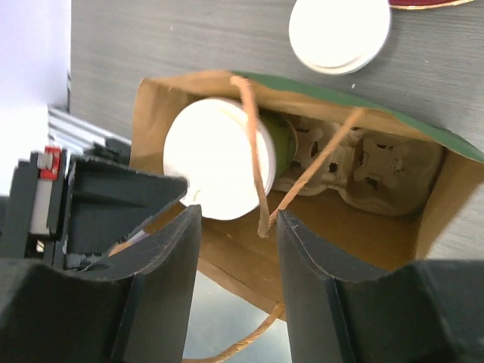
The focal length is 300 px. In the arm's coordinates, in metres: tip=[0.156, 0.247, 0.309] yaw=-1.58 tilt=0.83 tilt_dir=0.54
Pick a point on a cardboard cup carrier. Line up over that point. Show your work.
Cardboard cup carrier: at (355, 162)
Going straight down, the gripper lands at: (338, 164)
Offset right in the image: about 0.016 m
Offset up in the image: about 0.001 m
Image right, in the arm's axes = (cos(yaw), sin(yaw)) = (cos(-1.58), sin(-1.58)) = (-0.009, -1.000)
Image up, in the arm's axes = (-sin(yaw), cos(yaw)) = (1.000, -0.009)
Move = offset right * image right + offset up * image up = 0.016 * (-0.009, -1.000) + 0.001 * (1.000, -0.009) = (0.001, -0.016) m
Goal = tip + move = (0.156, 0.247) + (0.001, -0.016) = (0.157, 0.231) m
Length of the move = sqrt(0.001^2 + (-0.016)^2) = 0.016 m
Lined up before moving (within 0.02 m)? 0.016 < 0.02, so yes
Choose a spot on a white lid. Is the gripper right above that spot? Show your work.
White lid: at (208, 155)
Going straight down, the gripper lands at: (338, 164)
Offset right in the image: about -0.054 m
Offset up in the image: about 0.024 m
Image right, in the arm's axes = (cos(yaw), sin(yaw)) = (cos(-1.58), sin(-1.58)) = (-0.009, -1.000)
Image up, in the arm's axes = (-sin(yaw), cos(yaw)) = (1.000, -0.009)
Move = offset right * image right + offset up * image up = -0.054 * (-0.009, -1.000) + 0.024 * (1.000, -0.009) = (0.024, 0.054) m
Goal = tip + move = (0.156, 0.247) + (0.024, 0.054) = (0.180, 0.301) m
Length of the move = sqrt(0.024^2 + 0.054^2) = 0.059 m
Lined up (within 0.02 m)? 0.059 >= 0.02, so no
